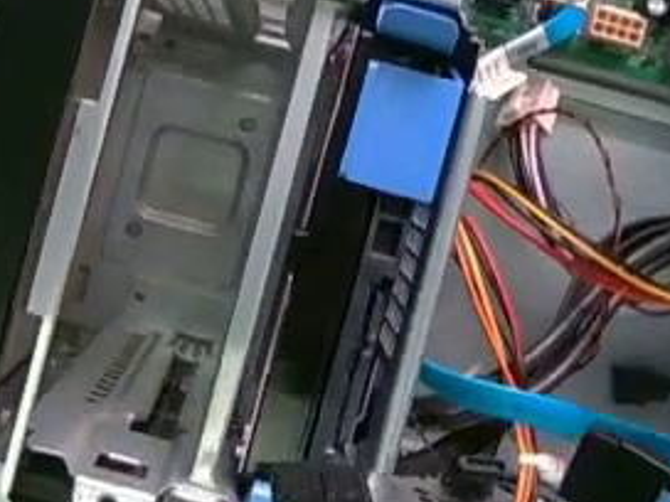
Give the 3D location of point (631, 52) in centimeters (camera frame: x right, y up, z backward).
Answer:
(10.4, 7.0, -34.6)

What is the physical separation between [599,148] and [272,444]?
0.198 meters

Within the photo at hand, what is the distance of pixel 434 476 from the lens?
0.998 ft

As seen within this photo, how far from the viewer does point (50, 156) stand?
18.6 centimetres

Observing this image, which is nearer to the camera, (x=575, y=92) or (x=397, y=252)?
(x=397, y=252)

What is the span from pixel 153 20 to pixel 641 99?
7.09 inches

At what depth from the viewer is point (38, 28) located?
18.2 centimetres

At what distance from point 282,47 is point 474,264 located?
11.2cm

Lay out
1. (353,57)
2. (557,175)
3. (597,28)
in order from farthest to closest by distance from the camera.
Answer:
(557,175) > (597,28) > (353,57)

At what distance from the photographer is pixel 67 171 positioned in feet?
0.629

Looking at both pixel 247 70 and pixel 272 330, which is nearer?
pixel 272 330

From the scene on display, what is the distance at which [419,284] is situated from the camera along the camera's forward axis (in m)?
0.220

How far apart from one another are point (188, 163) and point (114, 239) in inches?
1.54

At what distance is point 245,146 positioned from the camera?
35.5 centimetres

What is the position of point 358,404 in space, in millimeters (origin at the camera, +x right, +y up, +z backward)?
(5, -33, -218)

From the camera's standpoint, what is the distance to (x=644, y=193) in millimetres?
364

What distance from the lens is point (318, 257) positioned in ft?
0.693
